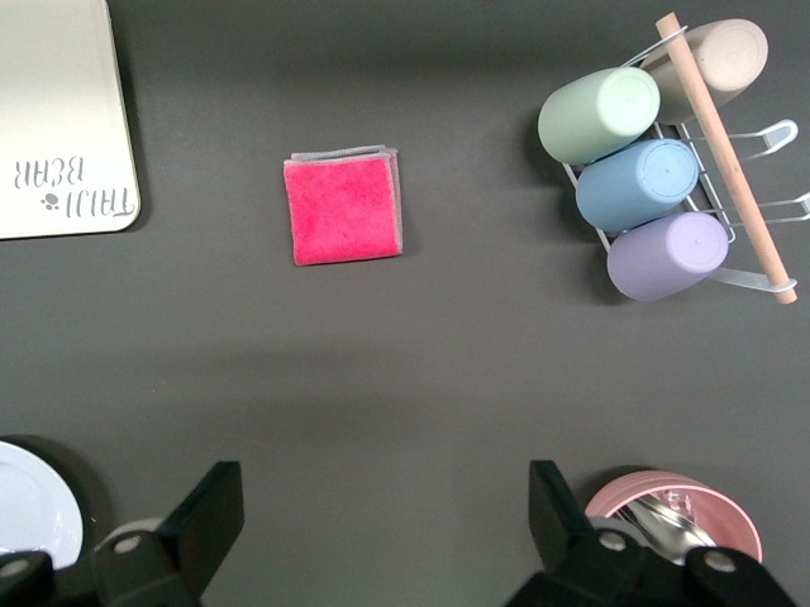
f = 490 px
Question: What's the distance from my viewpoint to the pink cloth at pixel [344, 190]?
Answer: It's roughly 53.2 cm from the lens.

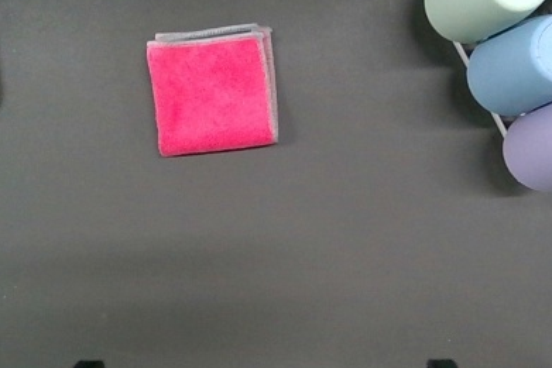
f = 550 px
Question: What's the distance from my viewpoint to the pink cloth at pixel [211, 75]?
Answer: It's roughly 54.1 cm from the lens.

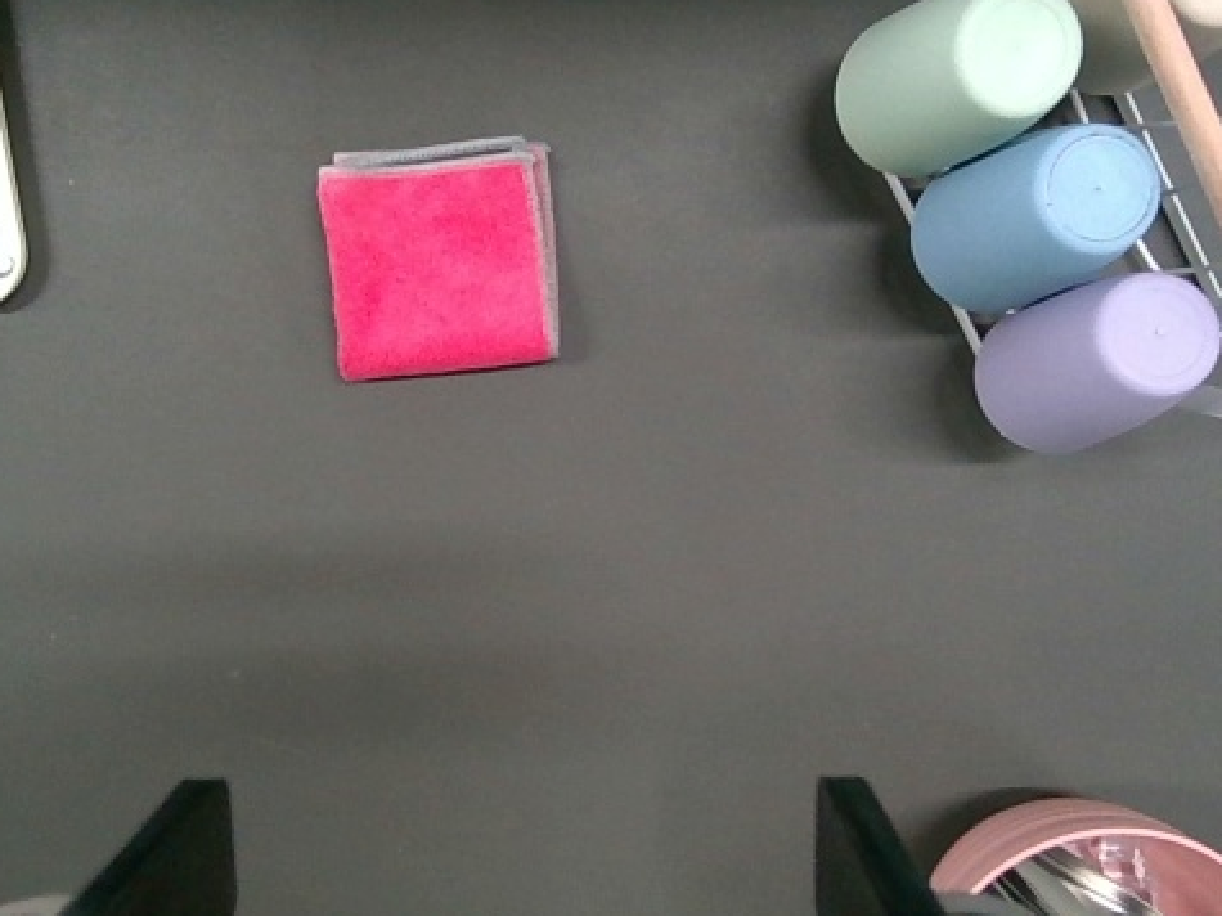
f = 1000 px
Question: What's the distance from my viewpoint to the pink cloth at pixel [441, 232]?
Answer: It's roughly 53.3 cm from the lens.

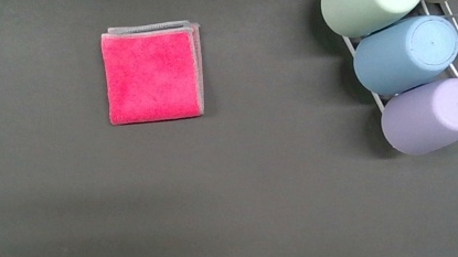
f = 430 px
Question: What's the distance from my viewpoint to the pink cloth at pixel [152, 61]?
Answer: It's roughly 53.6 cm from the lens.

